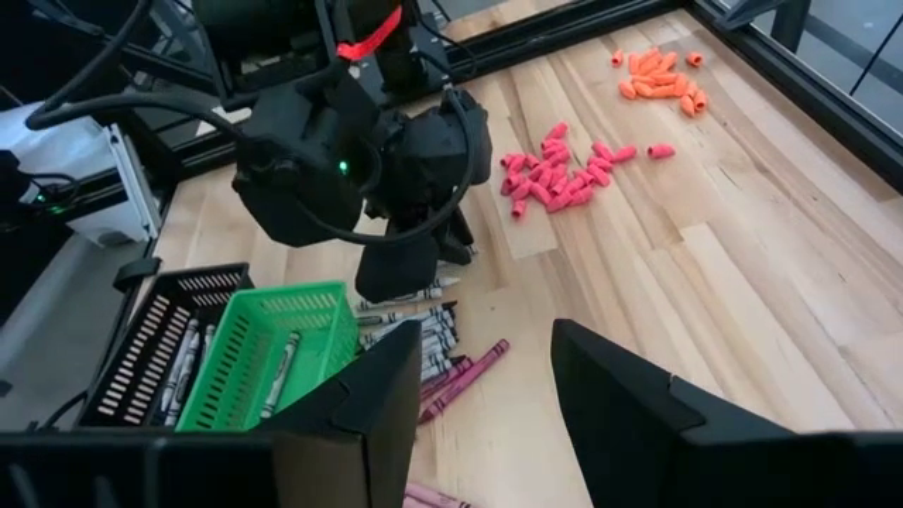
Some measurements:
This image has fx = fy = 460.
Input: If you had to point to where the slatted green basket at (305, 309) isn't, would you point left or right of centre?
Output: right
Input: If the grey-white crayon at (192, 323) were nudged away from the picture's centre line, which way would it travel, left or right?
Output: left
